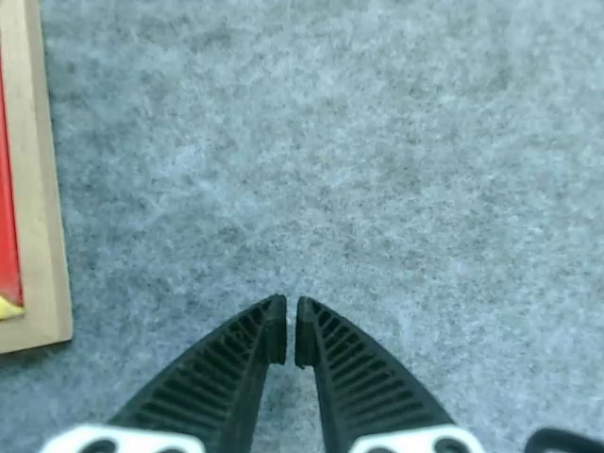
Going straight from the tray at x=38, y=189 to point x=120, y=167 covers 0.9 in.
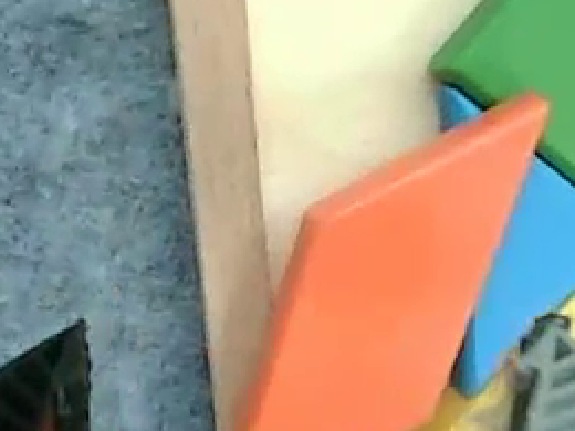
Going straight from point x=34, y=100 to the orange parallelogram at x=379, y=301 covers 2.3 in.
